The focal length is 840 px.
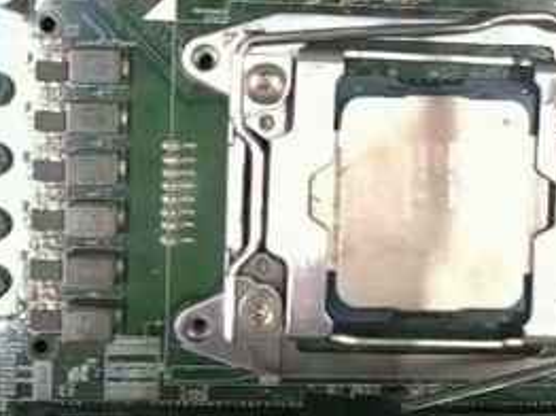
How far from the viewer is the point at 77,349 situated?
182 millimetres

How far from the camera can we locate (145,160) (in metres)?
0.178

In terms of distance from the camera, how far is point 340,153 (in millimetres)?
172

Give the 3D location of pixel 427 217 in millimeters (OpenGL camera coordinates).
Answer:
(31, -2, -174)

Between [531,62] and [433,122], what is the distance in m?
0.025

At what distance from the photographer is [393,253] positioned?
17.5cm

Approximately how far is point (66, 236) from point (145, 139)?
1.02 inches

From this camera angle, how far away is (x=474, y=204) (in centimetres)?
17.4

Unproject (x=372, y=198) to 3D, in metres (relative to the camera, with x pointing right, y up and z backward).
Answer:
(0.019, 0.002, -0.173)

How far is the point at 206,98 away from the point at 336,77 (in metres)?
0.028

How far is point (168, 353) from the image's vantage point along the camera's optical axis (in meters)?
0.183

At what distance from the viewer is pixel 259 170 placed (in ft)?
0.571

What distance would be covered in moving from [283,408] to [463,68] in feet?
0.265

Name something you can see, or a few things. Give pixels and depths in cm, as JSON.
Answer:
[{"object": "green motherboard", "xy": [132, 204], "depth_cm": 17.9}, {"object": "cpu", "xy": [436, 204], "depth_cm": 17.3}, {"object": "metal-framed socket", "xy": [255, 221], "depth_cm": 17.5}, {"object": "thin socket lever", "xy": [484, 387], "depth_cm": 18.6}]

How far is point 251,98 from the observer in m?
0.172
